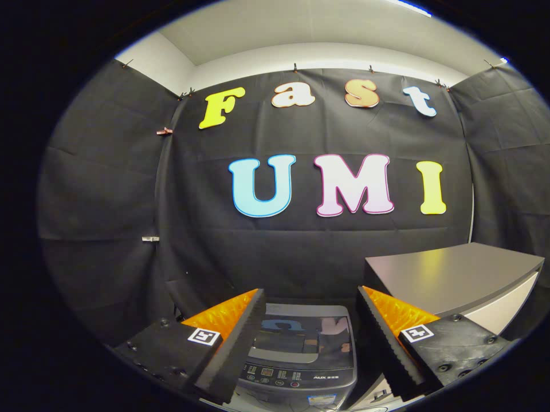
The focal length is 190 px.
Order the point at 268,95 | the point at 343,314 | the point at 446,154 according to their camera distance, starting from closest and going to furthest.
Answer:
1. the point at 343,314
2. the point at 446,154
3. the point at 268,95

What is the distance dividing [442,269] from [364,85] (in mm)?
1118

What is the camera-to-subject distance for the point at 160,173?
3.318ft

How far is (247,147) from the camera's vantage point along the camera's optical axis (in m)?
0.904

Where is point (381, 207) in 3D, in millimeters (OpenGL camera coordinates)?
(472, -4, -745)

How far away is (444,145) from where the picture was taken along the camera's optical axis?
2.129 ft

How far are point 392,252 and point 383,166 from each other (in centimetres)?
46.7

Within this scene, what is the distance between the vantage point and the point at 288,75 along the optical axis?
2.957ft

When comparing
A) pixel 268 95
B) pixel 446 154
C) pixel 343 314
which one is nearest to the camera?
pixel 343 314

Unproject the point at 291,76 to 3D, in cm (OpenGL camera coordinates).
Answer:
(4.6, 91.8, -89.6)

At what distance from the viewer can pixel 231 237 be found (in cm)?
87.5

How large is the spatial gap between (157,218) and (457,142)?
1828 millimetres

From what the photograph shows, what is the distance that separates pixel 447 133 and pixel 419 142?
248 mm

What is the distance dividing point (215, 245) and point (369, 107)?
1.143 meters

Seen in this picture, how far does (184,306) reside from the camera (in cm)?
89.4

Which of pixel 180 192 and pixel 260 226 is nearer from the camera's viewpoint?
pixel 260 226

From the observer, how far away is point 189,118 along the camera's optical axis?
1.035 metres

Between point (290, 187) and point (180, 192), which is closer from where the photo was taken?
point (290, 187)

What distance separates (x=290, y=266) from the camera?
806 mm

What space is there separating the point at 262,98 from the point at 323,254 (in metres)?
1.023

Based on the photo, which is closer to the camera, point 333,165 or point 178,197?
point 333,165

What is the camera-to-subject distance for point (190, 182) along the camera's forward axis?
964mm

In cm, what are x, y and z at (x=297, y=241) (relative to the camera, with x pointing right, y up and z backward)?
(9.4, -17.8, -80.9)
